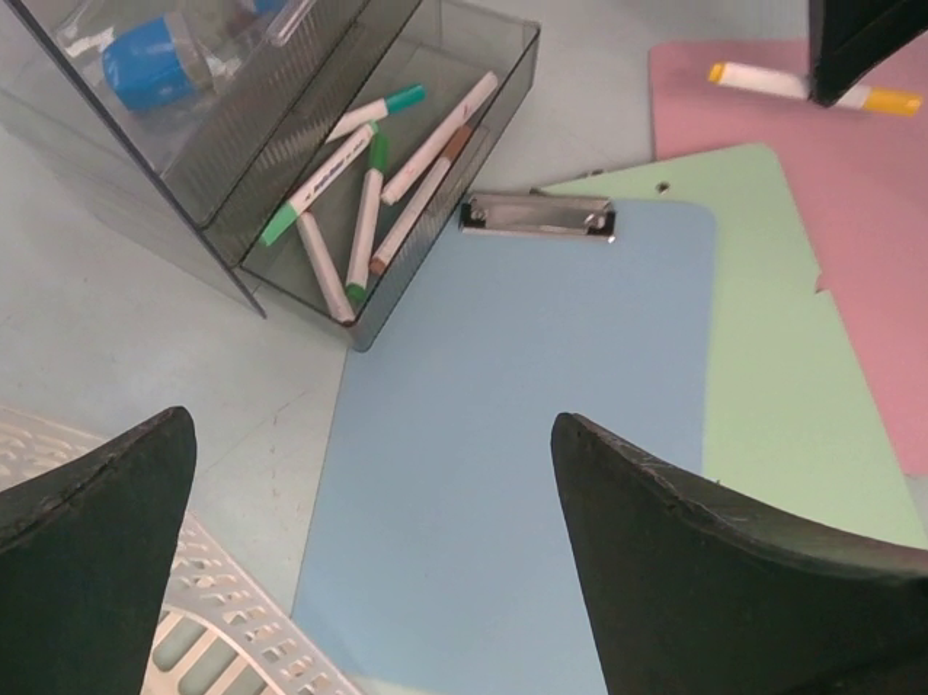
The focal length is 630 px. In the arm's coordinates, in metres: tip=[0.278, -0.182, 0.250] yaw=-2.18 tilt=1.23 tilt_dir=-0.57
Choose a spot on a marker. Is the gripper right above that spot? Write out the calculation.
Marker: at (405, 178)
Going straight down, the gripper lands at: (420, 516)
Gap right in the image ≈ -0.002 m
Gap up in the image ≈ 0.220 m
Image right, in the arm's axes = (cos(yaw), sin(yaw)) = (cos(-2.18), sin(-2.18)) = (-0.572, -0.820)
Image up, in the arm's axes = (-sin(yaw), cos(yaw)) = (0.820, -0.572)
Move = gap right * image right + gap up * image up = -0.002 * (-0.572, -0.820) + 0.220 * (0.820, -0.572) = (0.182, -0.124) m
New position = tip + move = (0.278, -0.182) + (0.182, -0.124) = (0.460, -0.306) m
Length of the move = sqrt(0.182^2 + (-0.124)^2) = 0.220 m
Lined up (within 0.02 m)? 0.220 >= 0.02, so no
